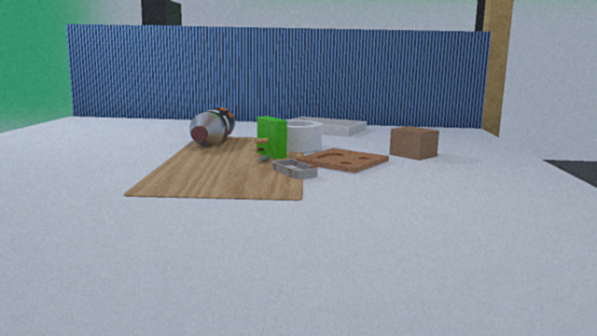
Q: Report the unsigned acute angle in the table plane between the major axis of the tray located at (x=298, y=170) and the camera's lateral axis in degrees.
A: 57°.
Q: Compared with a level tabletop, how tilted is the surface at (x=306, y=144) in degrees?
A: 90°.
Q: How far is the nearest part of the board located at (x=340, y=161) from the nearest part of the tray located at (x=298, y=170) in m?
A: 0.03 m.
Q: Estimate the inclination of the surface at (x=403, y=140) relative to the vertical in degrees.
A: 0°.
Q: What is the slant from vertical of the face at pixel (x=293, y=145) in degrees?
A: 0°.
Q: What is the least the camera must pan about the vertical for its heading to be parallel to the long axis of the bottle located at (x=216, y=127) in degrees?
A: 5°.
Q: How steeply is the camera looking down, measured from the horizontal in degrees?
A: 13°.
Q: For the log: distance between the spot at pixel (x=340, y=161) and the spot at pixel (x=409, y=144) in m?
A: 0.16 m.
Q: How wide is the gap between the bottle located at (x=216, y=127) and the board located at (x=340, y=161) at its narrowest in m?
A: 0.19 m.
